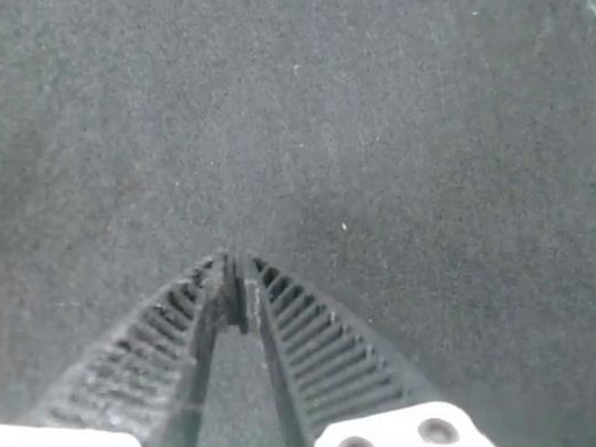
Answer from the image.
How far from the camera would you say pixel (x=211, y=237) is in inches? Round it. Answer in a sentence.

I'd estimate 6 in.

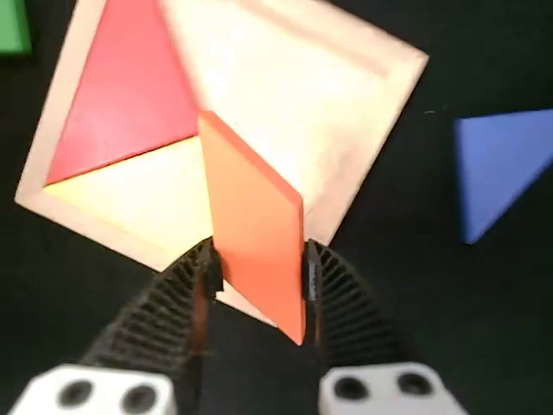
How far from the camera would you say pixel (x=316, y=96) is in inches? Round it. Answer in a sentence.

I'd estimate 6 in.

